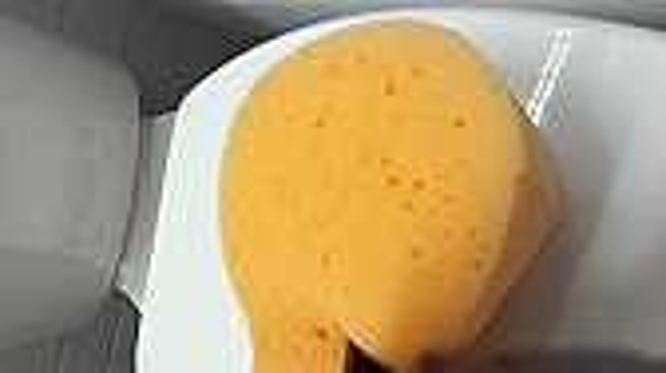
Q: Estimate the camera's range to the point at [65, 299].
A: 0.376 m
Q: Find the depth of the point at [45, 240].
A: 0.339 m
Q: Please report the distance between the lens and the point at [49, 236].
A: 0.341 m
Q: closer to camera: the point at [204, 283] or the point at [140, 57]?
A: The point at [204, 283]
Q: From this vantage point, how far off is the point at [160, 148]?
A: 0.381 m
Q: Camera-to-point at [89, 275] range?
A: 0.377 m
